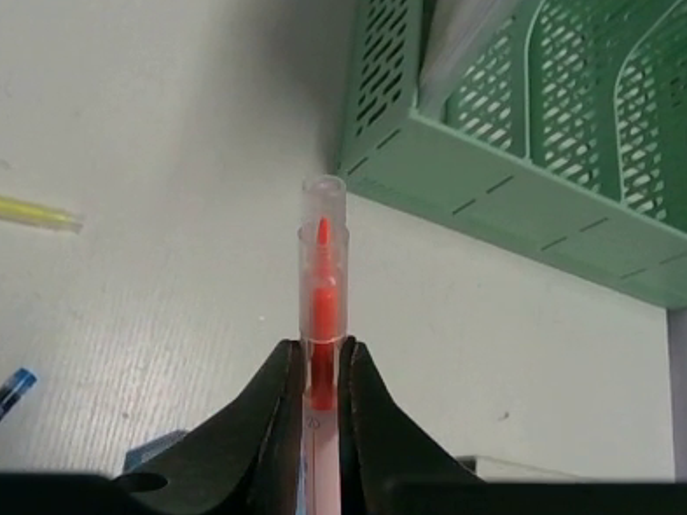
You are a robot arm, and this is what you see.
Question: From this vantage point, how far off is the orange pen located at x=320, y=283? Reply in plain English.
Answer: From where the picture was taken, the orange pen located at x=320, y=283 is about 5 inches away.

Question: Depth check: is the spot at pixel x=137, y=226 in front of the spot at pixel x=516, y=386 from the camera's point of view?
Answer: yes

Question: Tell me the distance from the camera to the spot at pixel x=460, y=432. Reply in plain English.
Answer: Seen from the camera, the spot at pixel x=460, y=432 lies at a depth of 17 inches.

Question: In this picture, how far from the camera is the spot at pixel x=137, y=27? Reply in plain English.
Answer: In this image, the depth of the spot at pixel x=137, y=27 is roughly 16 inches.

